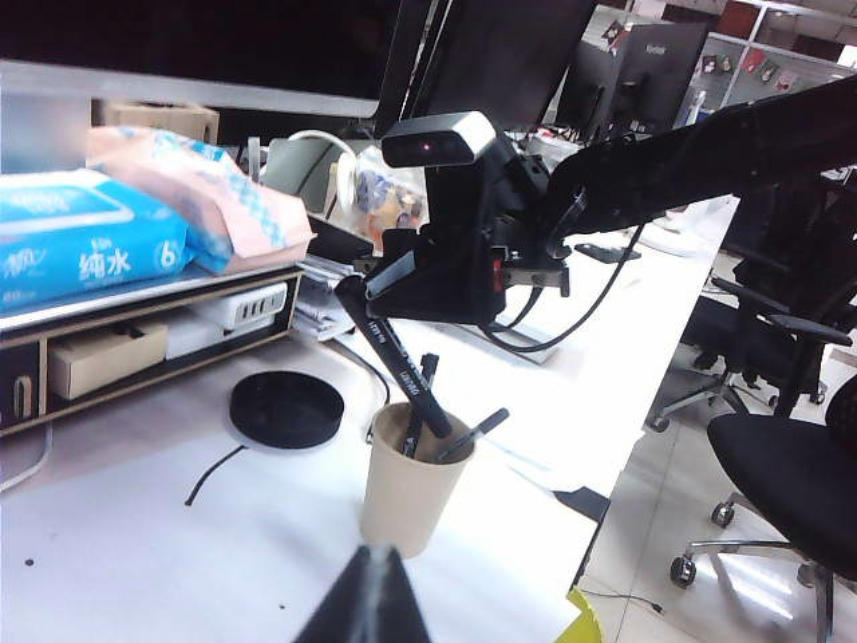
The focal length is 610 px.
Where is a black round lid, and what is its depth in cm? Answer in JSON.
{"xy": [284, 409], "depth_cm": 55.2}
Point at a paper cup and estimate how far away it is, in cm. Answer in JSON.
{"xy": [409, 489], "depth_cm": 40.0}
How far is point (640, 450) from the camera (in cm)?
212.3
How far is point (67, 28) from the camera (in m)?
0.383
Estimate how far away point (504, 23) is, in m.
0.952
